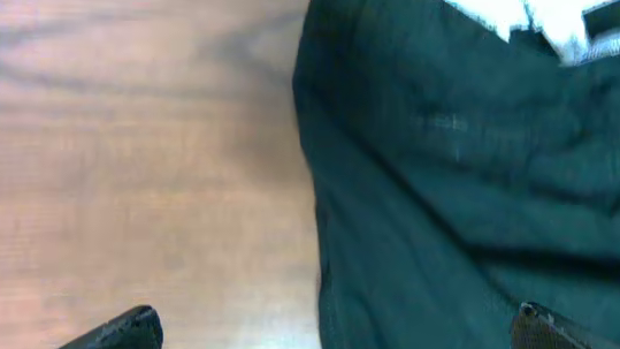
| jaw tips to the black cloth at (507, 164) forward along the gripper's pointing direction (m) | 0.198 |
| the black cloth offset from gripper (L/R) (m; positive means right) | 0.132 |
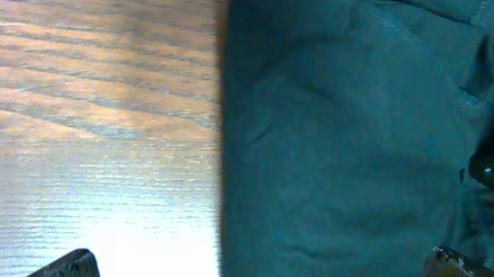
| jaw tips to the black cloth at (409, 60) forward along the gripper's pointing direction (m) | 0.216 |
| the black cloth offset from gripper (L/R) (m; use signs: + is right) | 0.116 |
